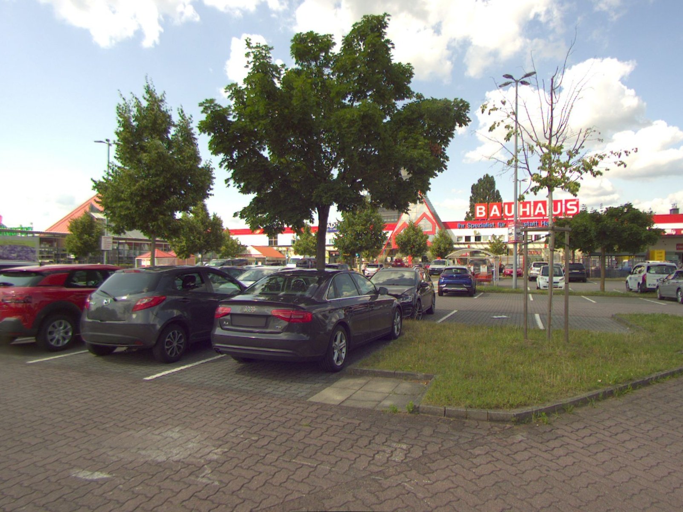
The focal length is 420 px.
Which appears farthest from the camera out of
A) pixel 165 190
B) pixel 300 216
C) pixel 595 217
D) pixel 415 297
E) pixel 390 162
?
pixel 595 217

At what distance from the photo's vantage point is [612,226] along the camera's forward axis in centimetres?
2156

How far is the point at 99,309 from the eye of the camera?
20.6 ft

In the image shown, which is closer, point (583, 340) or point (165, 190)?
point (583, 340)

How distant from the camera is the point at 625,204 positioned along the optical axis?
22296 mm

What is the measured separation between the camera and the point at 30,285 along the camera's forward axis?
23.5ft

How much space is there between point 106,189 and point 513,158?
10802mm

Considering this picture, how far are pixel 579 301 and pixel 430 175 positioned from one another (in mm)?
11967

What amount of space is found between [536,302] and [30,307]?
16.3m

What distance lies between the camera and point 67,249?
127 ft

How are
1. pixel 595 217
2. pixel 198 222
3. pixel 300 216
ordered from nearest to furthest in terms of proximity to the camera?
pixel 300 216, pixel 595 217, pixel 198 222

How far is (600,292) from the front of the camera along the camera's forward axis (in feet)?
72.8

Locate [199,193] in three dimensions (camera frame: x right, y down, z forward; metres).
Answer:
(-4.61, -1.95, 13.67)

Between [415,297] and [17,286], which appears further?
[415,297]

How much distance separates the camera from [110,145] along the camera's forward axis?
40.7ft

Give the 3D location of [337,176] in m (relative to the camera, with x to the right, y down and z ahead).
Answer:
(-0.11, -1.91, 10.56)

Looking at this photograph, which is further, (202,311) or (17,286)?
(17,286)

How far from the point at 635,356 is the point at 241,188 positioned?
7867mm

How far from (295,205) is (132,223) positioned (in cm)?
599

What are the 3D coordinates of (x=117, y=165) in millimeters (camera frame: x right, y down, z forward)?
(-6422, -2493, 12098)

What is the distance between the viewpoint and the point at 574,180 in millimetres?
6797

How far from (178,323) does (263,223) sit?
5092 millimetres

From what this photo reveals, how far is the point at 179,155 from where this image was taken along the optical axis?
1233cm
